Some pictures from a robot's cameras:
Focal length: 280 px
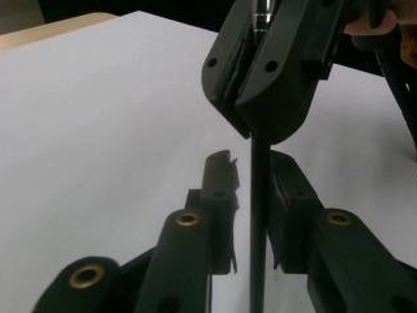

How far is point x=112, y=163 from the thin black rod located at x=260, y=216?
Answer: approx. 17.4 cm
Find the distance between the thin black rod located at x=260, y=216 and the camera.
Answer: approx. 9.1 cm
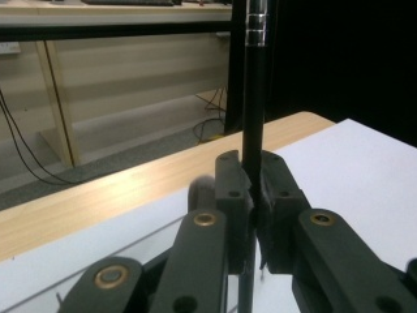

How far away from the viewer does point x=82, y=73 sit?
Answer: approx. 127.8 cm
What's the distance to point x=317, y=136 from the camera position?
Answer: approx. 51.2 cm
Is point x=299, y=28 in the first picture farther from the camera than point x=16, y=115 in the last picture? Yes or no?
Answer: no
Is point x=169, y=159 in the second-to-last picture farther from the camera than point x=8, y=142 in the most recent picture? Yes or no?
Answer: no
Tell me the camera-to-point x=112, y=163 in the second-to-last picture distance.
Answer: approx. 23.6 cm
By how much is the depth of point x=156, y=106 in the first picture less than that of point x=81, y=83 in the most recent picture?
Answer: 98.9 cm
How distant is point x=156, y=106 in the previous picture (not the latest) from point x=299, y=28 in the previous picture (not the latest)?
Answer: approx. 26.4 cm
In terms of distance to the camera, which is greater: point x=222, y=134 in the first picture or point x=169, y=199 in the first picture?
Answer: point x=222, y=134 in the first picture
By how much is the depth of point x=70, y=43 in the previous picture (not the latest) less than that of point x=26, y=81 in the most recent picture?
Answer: 73.3 cm
